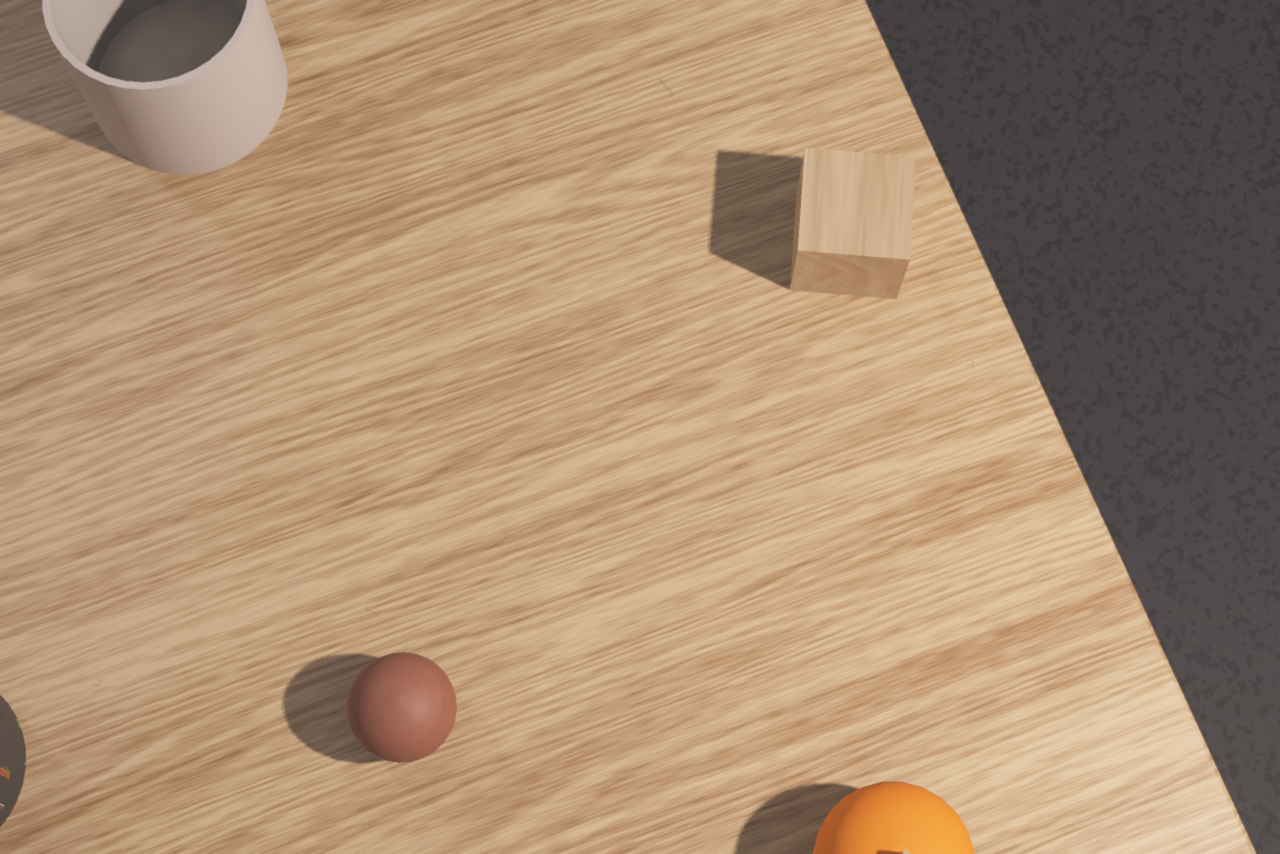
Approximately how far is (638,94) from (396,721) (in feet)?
0.974

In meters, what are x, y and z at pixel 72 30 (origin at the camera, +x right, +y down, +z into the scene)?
(-0.234, -0.164, 0.882)

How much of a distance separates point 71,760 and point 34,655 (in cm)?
4.6

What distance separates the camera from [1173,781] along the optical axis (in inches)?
33.06

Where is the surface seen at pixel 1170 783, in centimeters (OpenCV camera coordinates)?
(20.9, 14.0, 84.0)

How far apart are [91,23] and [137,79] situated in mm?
32

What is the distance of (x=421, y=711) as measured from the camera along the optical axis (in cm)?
80.7

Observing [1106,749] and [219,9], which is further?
[219,9]

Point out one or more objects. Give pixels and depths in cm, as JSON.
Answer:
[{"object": "ball", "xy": [401, 707], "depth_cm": 80.5}]

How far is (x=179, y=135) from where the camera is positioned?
2.878ft

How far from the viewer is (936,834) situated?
78.1 centimetres

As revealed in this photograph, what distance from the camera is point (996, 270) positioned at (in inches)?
66.78

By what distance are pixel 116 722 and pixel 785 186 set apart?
1.163 ft

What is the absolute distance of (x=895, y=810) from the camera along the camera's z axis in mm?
784

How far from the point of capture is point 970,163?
1723 millimetres

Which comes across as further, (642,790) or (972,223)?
(972,223)

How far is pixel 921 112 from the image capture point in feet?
5.697

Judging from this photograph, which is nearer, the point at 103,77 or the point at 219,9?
the point at 103,77
